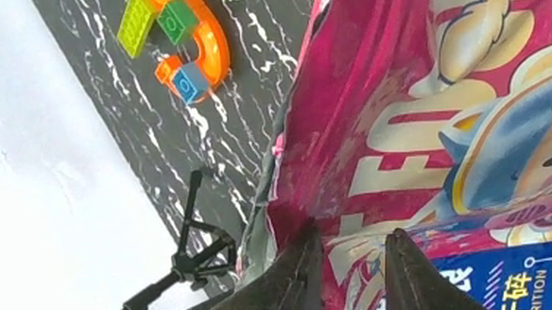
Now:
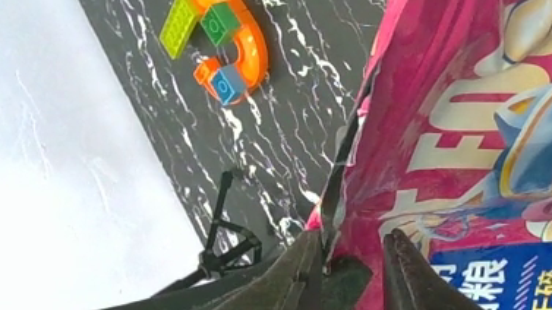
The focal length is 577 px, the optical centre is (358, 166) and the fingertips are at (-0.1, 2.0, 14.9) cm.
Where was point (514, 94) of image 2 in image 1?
[459, 111]
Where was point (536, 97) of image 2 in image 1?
[483, 112]
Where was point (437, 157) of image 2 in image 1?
[380, 179]
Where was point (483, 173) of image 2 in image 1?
[434, 192]
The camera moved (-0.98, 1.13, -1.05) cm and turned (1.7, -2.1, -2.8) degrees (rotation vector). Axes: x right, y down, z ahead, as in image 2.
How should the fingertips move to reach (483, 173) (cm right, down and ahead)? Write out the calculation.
Same point in image 1: (434, 192)
Lens distortion: small
With the camera's turn undone = (434, 192) rotated by (-1.7, 2.1, 2.8) degrees = (454, 214)
Disparity in y = 214 - 173 = 41 px
Pixels from centre = 214 - 166 = 48 px
Depth = (focal length × move down - pixels from centre × move ahead) / disparity = (577 × 1.13 - 48 × (-1.05)) / 41 = (652.01 - (-50.4)) / 41 = 702.41 / 41 = 17.1 cm
Right of the camera = (x - centre x) × depth / focal length = (483 - 358) × 17.1 / 577 = 3.7 cm
Down from the camera = (y - centre y) × depth / focal length = (173 - 166) × 17.1 / 577 = 0.2 cm
From the fingertips = (right, down, depth) - fingertips = (3.7, 0.2, 17.1) - (-0.1, 2.0, 14.9) = (3.8, -1.8, 2.2) cm
Between the fingers? no
